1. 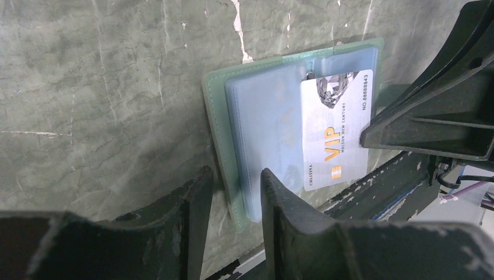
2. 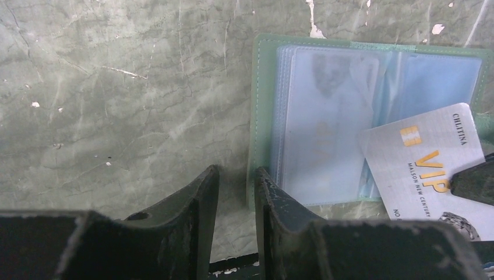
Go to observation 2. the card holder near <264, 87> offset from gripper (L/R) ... 1.6 cm right
